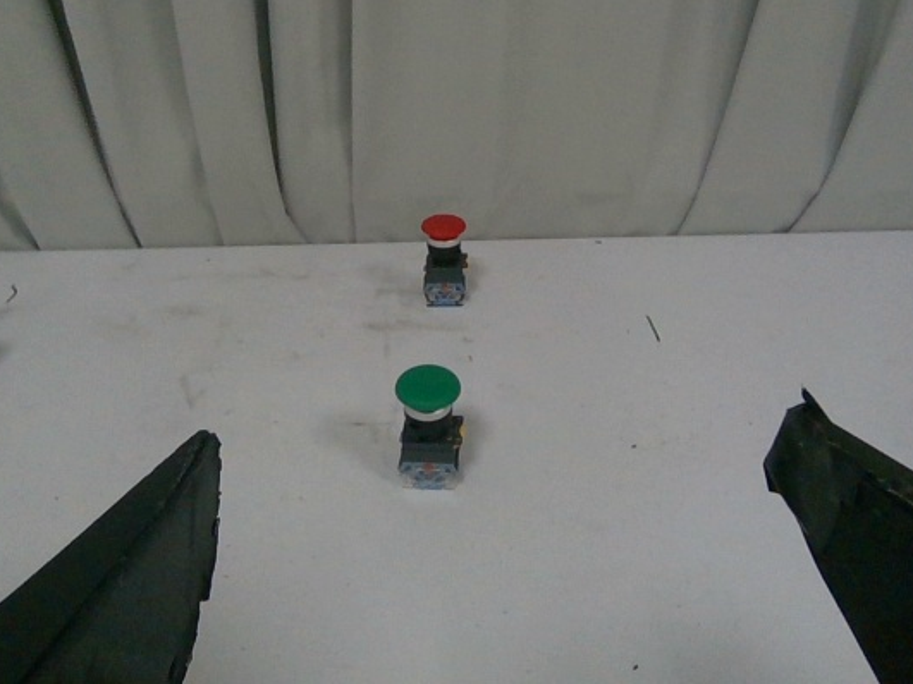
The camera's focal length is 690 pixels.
Give the pixel coordinates of a green button. Write "absent" for anything that's not in the picture. Answer: <430, 420>
